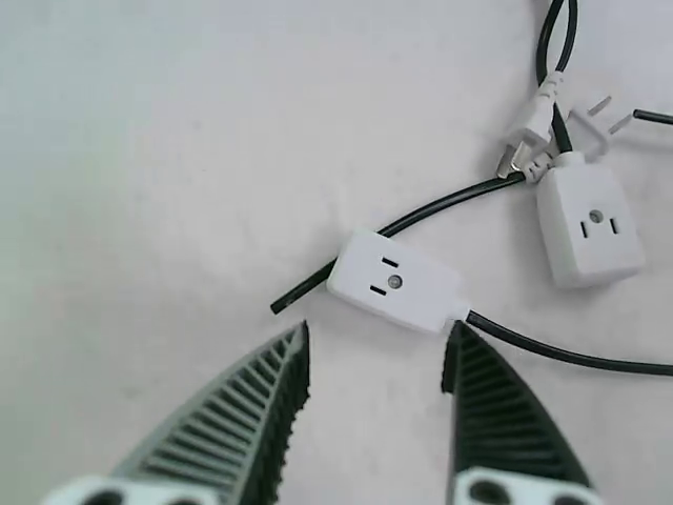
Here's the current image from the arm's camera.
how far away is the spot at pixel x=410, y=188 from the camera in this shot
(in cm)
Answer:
about 19.8 cm
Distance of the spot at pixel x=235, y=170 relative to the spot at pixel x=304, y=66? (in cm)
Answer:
about 5.5 cm
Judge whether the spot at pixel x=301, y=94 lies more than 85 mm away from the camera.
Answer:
yes
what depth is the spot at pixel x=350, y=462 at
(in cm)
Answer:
about 17.8 cm
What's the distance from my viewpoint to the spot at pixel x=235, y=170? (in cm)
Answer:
about 20.5 cm
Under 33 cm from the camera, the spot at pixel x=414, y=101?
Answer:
yes
